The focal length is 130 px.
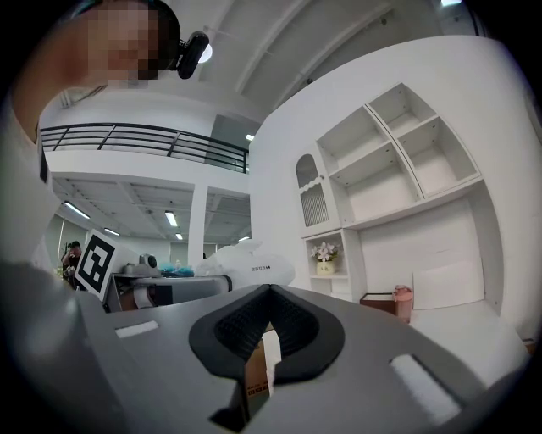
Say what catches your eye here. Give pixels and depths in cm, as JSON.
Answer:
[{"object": "pack", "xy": [245, 264], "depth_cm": 15.5}]

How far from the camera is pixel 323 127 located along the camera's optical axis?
1034 millimetres

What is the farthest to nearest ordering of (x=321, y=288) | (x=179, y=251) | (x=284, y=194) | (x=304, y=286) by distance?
(x=179, y=251), (x=284, y=194), (x=304, y=286), (x=321, y=288)

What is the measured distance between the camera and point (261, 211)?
188.4 cm

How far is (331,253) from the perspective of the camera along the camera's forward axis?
723 millimetres

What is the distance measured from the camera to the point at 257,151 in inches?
91.59

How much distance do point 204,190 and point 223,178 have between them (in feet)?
1.409

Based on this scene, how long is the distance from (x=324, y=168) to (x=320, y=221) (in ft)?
1.098

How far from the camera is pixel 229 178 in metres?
2.226

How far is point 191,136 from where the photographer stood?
7.354 feet

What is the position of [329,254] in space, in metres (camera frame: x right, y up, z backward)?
(0.347, -0.215, -0.710)

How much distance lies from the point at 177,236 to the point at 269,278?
19.591 feet

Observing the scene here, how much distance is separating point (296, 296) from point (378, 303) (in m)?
0.766

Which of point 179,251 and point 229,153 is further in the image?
point 179,251

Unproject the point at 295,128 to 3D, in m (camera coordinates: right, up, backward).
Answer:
(0.304, 1.116, -1.383)

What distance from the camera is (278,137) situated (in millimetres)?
1716

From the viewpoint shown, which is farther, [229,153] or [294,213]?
[229,153]

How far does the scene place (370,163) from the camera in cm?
58.7
